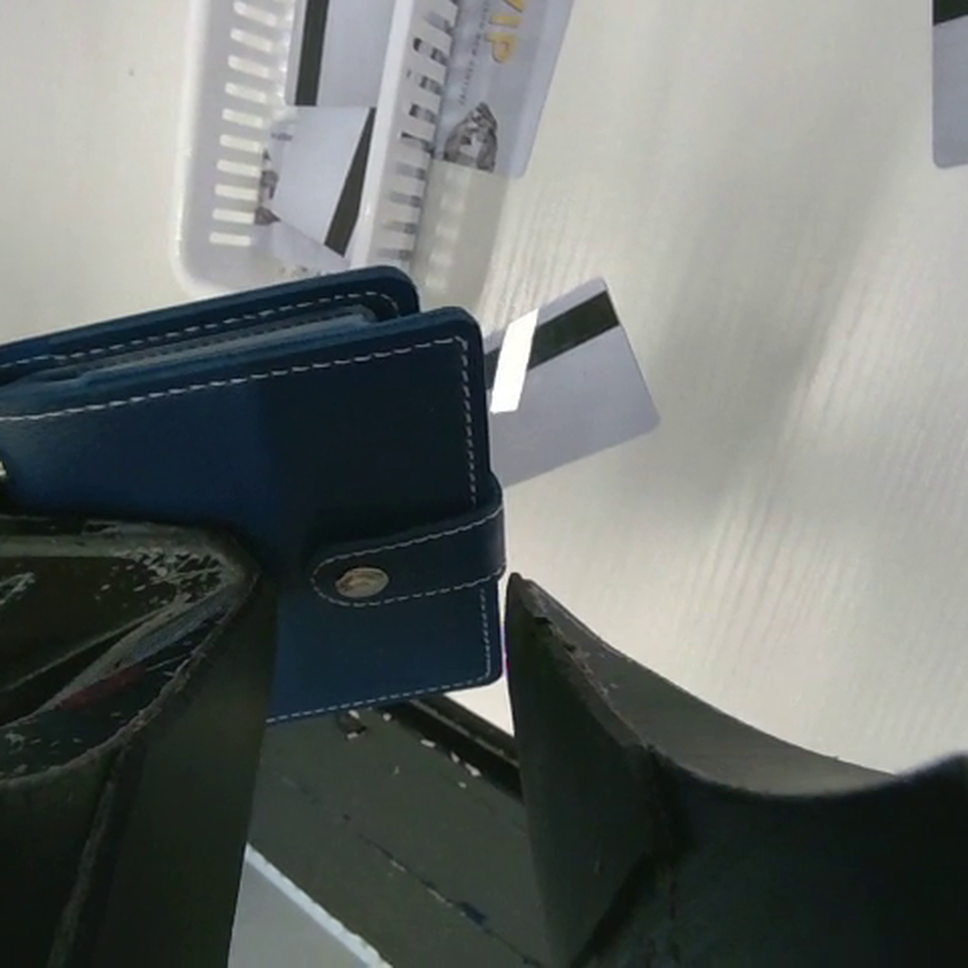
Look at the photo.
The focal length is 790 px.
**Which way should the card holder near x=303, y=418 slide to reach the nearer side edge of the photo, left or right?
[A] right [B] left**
[B] left

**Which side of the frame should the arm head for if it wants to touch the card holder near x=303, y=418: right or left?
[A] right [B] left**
[B] left

